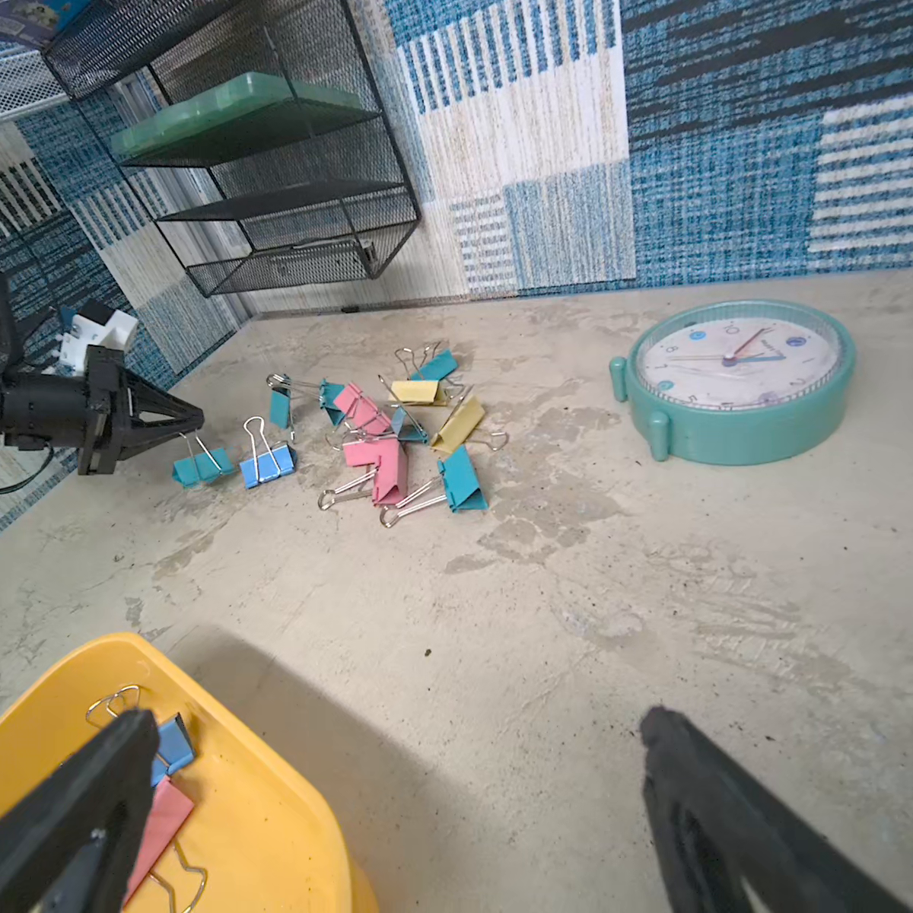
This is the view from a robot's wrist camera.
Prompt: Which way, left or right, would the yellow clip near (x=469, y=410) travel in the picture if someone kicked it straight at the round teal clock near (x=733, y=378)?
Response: right

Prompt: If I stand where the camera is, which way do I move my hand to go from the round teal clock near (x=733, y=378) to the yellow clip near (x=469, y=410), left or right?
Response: left

